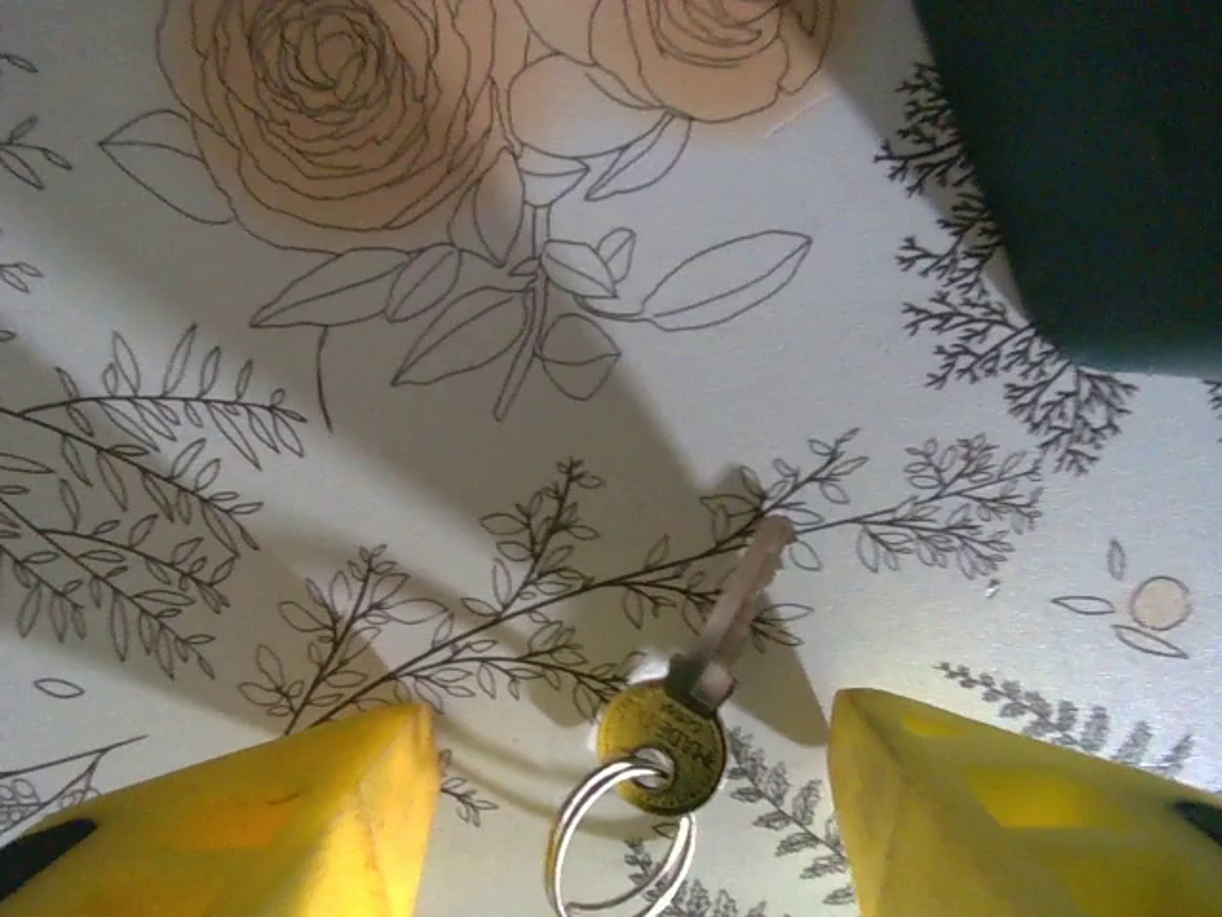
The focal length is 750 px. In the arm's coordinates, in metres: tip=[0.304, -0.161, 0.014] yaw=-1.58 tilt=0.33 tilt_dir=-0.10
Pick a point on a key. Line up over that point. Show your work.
Key: at (711, 644)
Going straight down, the gripper lands at: (631, 732)
Offset right in the picture ~ 0.010 m
Offset up in the picture ~ 0.011 m
Picture right, in the arm's axes = (cos(yaw), sin(yaw)) = (cos(-1.58), sin(-1.58)) = (-0.009, -1.000)
Picture up, in the arm's axes = (-sin(yaw), cos(yaw)) = (1.000, -0.009)
Move = offset right * picture right + offset up * picture up = 0.010 * (-0.009, -1.000) + 0.011 * (1.000, -0.009) = (0.011, -0.010) m
Goal = tip + move = (0.304, -0.161) + (0.011, -0.010) = (0.315, -0.171) m
Distance to move = sqrt(0.011**2 + (-0.010)**2) = 0.015 m
Lined up before moving (within 0.02 m)? 0.015 < 0.02, so yes
